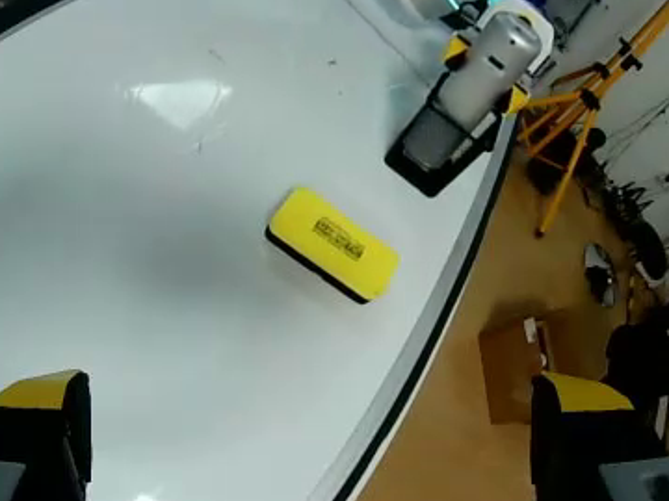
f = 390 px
How far off is the yellow eraser @ (x=357, y=262) from whoever took this picture? Round it. Use a full sentence.
Along the camera's viewing axis, the yellow eraser @ (x=357, y=262) is 32 centimeters out.
wondering how long the yellow eraser @ (x=357, y=262) is
Round it. Use a full sentence.
Along its longest axis, the yellow eraser @ (x=357, y=262) measures 11 centimeters.
